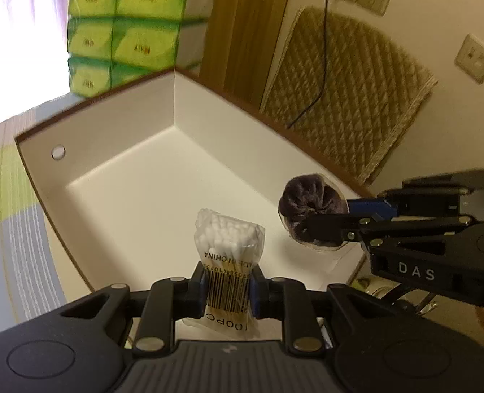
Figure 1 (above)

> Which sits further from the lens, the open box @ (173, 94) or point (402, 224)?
The open box @ (173, 94), I'd say.
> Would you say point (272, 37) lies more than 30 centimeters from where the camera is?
yes
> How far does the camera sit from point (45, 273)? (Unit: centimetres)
Around 25.0 centimeters.
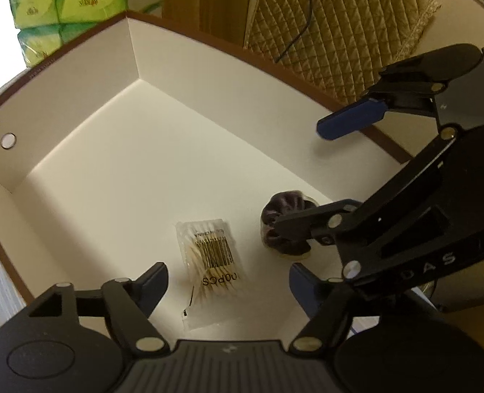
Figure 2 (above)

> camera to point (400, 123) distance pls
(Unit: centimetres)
Depth: 62.5 centimeters.
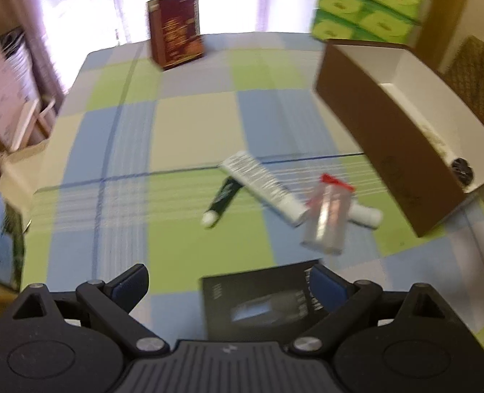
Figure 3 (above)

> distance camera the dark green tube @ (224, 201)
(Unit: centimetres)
The dark green tube @ (224, 201) sits about 34.8 centimeters away.
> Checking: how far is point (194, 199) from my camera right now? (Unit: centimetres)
35.1 centimeters from the camera.
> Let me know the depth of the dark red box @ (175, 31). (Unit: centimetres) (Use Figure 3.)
Maybe 43.8 centimeters.
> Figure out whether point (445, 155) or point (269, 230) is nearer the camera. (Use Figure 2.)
That would be point (445, 155).
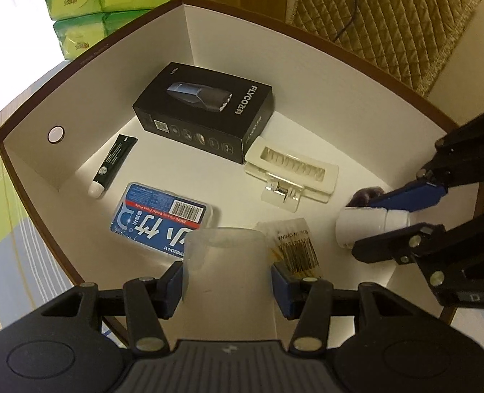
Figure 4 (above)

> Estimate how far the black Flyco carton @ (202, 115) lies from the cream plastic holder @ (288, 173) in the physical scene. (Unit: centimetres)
I get 9.6 centimeters.
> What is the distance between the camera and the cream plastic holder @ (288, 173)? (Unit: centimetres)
23.8 centimeters.
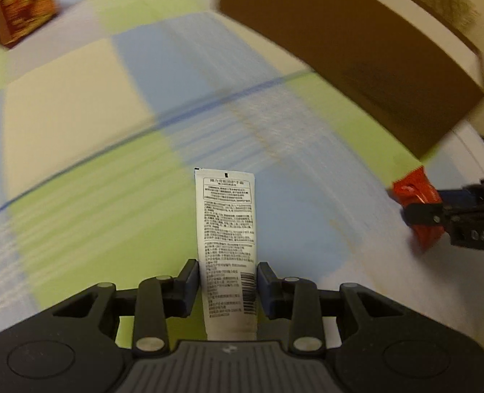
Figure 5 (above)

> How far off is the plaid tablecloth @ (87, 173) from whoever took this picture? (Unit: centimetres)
I'd estimate 18.2 centimeters.
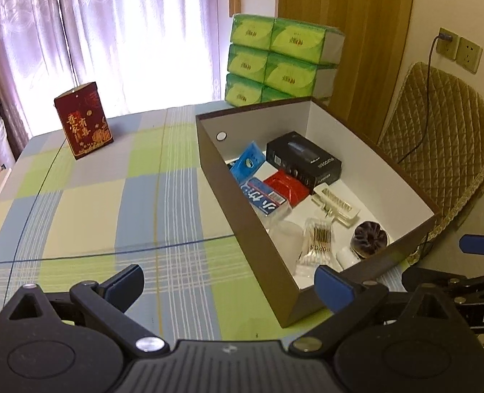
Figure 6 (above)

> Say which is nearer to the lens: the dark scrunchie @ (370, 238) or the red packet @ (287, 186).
The dark scrunchie is nearer.
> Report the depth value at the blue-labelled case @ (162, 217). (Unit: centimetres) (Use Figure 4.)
21.6 centimeters, roughly.
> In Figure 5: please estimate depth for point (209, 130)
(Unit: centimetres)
It's roughly 21.9 centimeters from the lens.
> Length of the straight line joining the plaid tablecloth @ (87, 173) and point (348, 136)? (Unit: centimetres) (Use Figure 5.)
About 23.5 centimeters apart.
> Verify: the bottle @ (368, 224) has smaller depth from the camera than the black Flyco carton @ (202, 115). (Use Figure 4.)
yes
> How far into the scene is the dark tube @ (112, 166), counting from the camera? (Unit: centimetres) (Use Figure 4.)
26.2 centimeters from the camera.
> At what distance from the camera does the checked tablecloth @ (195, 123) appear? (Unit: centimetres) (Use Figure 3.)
42.8 centimeters from the camera.
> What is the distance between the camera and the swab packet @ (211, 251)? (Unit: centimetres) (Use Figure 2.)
About 22.0 centimeters.
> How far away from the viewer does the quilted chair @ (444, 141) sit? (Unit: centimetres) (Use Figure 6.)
Looks like 62.1 centimeters.
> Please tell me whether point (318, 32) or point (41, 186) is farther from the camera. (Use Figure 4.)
Point (318, 32) is the farther one.
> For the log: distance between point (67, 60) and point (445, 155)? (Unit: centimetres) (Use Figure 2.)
I get 32.9 centimeters.
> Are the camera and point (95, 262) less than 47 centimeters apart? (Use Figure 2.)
yes
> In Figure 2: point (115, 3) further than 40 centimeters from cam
no
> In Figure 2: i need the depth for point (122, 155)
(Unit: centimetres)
About 28.5 centimeters from the camera.
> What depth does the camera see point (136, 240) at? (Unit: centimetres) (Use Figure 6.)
Maybe 40.3 centimeters.
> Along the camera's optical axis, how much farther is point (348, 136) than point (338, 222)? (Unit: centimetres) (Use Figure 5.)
Roughly 4.6 centimeters.
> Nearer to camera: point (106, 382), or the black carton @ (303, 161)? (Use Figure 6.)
That's point (106, 382).
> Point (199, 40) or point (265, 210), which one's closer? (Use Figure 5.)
Point (265, 210), by the look of it.
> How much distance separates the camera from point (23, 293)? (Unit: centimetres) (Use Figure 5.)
It's 13.3 centimeters away.
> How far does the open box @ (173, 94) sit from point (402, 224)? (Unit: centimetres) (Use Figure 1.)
roughly 36.4 centimeters
